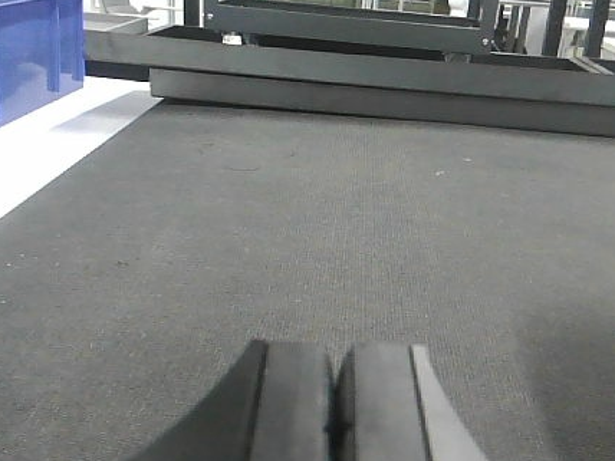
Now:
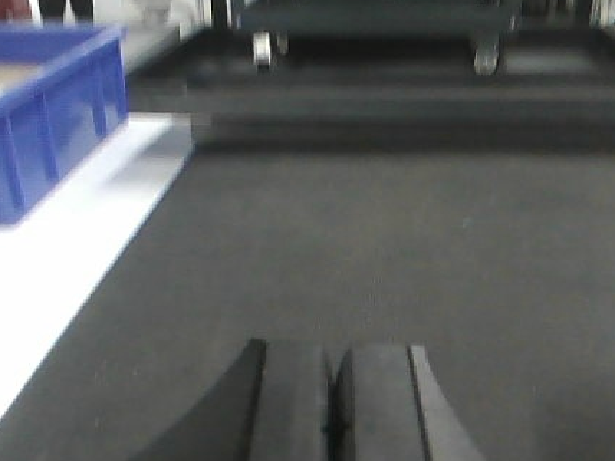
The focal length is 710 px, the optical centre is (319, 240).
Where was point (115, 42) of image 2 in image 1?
out of view
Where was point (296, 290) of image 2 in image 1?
[254, 210]
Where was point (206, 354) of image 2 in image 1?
[146, 252]
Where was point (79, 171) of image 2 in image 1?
[25, 114]
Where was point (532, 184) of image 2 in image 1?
[508, 150]
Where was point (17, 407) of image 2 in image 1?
out of view
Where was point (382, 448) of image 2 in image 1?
on the gripper
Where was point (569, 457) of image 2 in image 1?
[558, 358]
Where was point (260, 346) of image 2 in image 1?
on the gripper
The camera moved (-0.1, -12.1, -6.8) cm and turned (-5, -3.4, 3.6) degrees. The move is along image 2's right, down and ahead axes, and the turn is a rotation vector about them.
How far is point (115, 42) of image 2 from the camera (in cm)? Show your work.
Match in image 1: out of view, so can't triangulate
Estimated depth ≈ 102.3 cm
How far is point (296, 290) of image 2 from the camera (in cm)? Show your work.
Match in image 1: (254, 210)
Lens distortion: small
Without the rotation = (254, 210) rotated by (5, 3.4, -3.6) degrees = (292, 151)
Parallax in y = 151 - 290 = -139 px
Pixels from centre = 151 - 240 = -89 px
Depth = (focal length × move down - pixels from centre × move ahead) / parallax = (710 × (-12.1) - (-89) × (-6.8)) / (-139) = (-8591 - 605.2) / (-139) = -9196.2 / (-139) = 66.2 cm
